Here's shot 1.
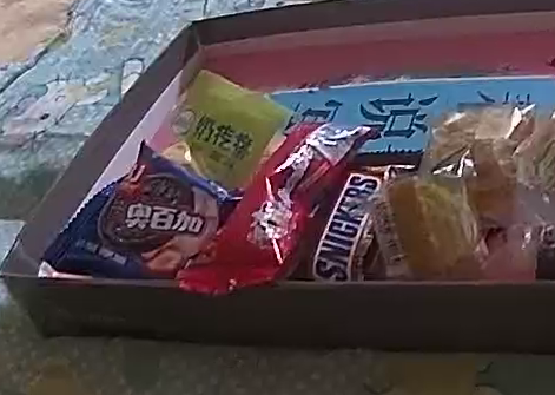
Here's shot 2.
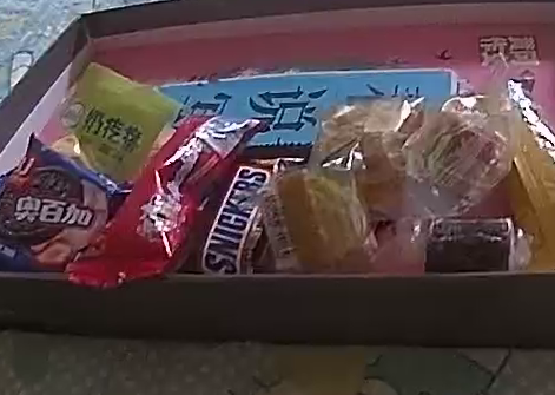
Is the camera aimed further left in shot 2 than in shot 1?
no

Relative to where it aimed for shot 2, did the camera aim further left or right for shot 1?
left

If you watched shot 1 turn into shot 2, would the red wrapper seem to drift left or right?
left

